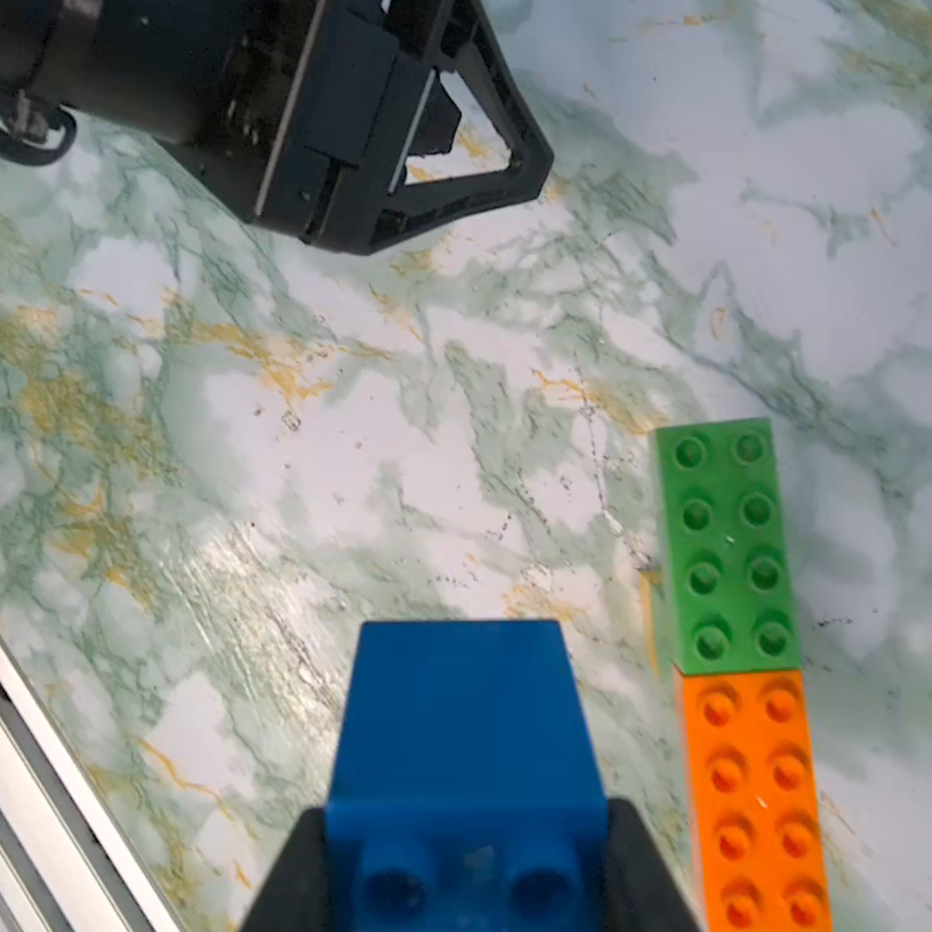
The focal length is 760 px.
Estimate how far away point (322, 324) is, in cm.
32.6
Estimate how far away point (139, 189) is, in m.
0.342
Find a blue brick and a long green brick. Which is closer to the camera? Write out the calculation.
Blue brick: at (463, 816), depth ≈ 8.3 cm
Long green brick: at (729, 587), depth ≈ 20.6 cm
Depths: 8.3 < 20.6
Closer to the camera: blue brick
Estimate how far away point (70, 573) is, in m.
0.331
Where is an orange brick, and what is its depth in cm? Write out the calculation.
Position in the image: (752, 773)
Edges: (692, 813), (817, 799)
Size in the image = √((817 - 692)² + (813 - 799)²) = 126 px
Actual size ≈ 3.2 cm
Distance from the camera = focal length · actual size / size in the image = 760 · 3.2 / 126 = 19.3 cm
